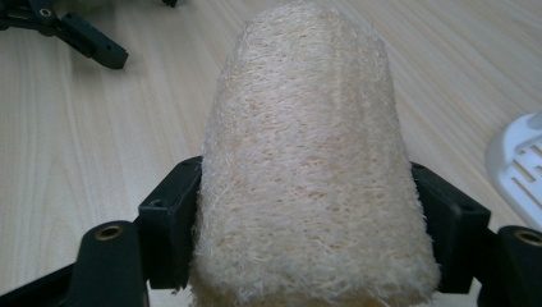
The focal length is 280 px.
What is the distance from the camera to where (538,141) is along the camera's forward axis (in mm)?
164

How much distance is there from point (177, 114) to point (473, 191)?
0.184m

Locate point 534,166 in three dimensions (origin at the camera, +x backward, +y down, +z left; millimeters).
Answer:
(-156, 8, -149)

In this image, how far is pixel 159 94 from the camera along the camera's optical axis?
0.197 meters

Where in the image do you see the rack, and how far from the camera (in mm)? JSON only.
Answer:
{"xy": [520, 163], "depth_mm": 157}

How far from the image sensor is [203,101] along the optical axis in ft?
0.628

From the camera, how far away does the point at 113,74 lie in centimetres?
20.9

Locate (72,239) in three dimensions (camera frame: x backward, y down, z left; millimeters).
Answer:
(-148, 47, 107)

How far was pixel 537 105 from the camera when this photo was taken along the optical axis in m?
0.180

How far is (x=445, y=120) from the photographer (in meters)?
0.176

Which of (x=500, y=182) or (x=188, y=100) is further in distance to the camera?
(x=188, y=100)

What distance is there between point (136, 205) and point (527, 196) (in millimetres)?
212

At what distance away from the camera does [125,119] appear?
18.7 centimetres

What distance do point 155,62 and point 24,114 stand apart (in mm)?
96

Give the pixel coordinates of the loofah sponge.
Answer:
(306, 173)

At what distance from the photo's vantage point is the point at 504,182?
0.149m

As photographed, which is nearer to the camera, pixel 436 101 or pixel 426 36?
pixel 436 101

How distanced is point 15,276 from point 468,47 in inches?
12.60

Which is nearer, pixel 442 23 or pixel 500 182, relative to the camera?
pixel 500 182
